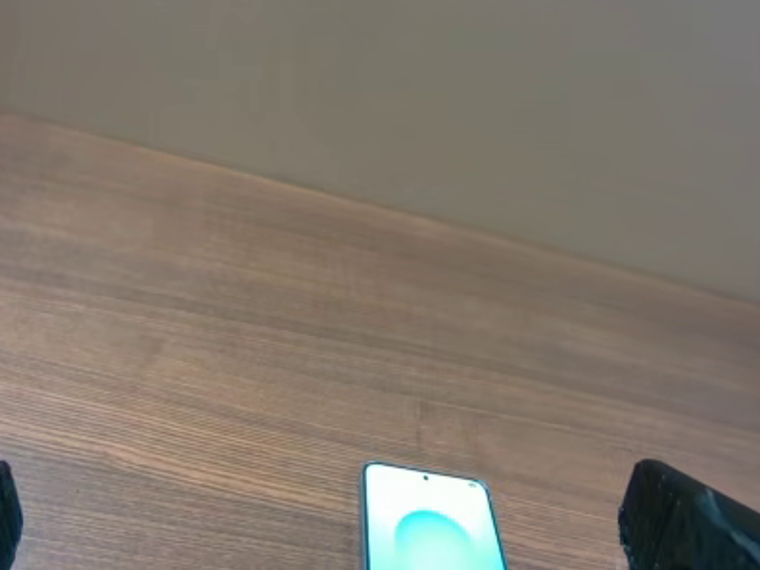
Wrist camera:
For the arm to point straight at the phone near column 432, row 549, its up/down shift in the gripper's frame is 17.2 centimeters down.
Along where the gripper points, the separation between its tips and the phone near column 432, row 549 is 13.4 centimeters.
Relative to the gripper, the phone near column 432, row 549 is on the right.
